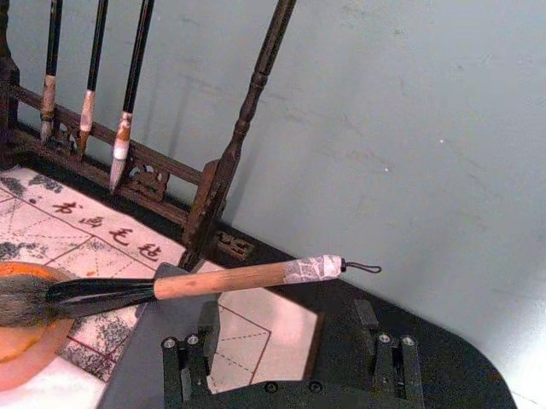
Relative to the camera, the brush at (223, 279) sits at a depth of 20.2 cm.
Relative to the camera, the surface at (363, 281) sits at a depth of 44.4 cm.
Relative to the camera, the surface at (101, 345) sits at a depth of 24.6 cm.
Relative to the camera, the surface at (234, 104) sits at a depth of 40.9 cm.
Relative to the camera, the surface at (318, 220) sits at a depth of 43.1 cm.
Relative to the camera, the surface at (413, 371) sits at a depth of 12.5 cm.
